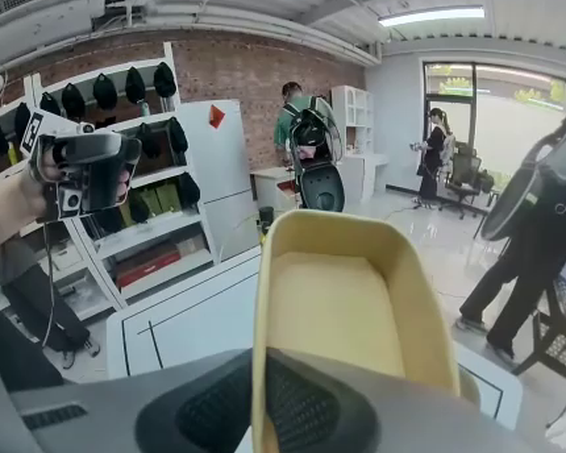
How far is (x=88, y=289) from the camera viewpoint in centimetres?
114.1

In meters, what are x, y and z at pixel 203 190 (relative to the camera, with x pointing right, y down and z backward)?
(-0.675, -0.321, -1.618)

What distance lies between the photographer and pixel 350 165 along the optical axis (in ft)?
10.174

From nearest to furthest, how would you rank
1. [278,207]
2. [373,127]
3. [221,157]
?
[221,157] → [278,207] → [373,127]

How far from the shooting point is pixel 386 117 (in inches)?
138.65

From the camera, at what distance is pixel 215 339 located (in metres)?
0.354

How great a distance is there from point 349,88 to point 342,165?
1.264m

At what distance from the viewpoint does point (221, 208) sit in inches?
70.13

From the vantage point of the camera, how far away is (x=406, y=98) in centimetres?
314.4

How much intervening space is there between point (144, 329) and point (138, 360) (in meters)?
0.086

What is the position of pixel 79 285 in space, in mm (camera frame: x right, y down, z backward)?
(-1582, 414, -1047)

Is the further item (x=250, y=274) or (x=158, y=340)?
(x=250, y=274)

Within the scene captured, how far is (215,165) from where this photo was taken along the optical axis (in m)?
1.623

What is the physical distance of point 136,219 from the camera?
1.249m

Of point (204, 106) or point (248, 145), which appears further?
point (248, 145)

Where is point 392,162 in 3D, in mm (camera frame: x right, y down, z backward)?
(2199, -1305, -3735)

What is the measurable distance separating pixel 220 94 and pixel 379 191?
128.19 inches

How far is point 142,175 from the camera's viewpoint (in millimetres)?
1359

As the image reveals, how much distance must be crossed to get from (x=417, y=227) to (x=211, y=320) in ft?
9.250

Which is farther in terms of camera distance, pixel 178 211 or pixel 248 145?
pixel 248 145

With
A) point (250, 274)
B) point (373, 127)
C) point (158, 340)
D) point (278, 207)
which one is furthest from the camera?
point (373, 127)

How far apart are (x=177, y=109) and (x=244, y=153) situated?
685 mm

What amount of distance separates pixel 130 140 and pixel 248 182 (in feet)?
5.699
